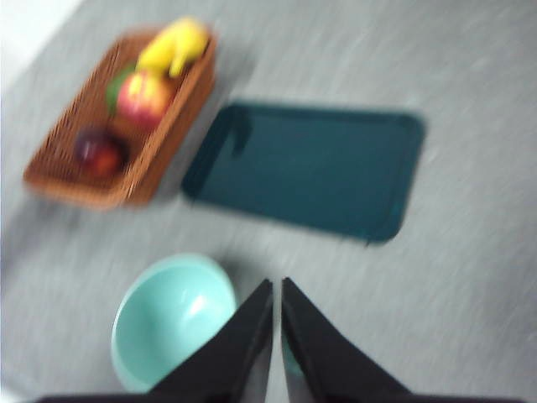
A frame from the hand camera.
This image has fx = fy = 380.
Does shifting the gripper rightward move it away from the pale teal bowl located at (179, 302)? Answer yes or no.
yes
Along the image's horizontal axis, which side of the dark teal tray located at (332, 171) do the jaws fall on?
left
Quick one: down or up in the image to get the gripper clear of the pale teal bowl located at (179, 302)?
up
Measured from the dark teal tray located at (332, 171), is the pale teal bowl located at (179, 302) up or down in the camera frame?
down
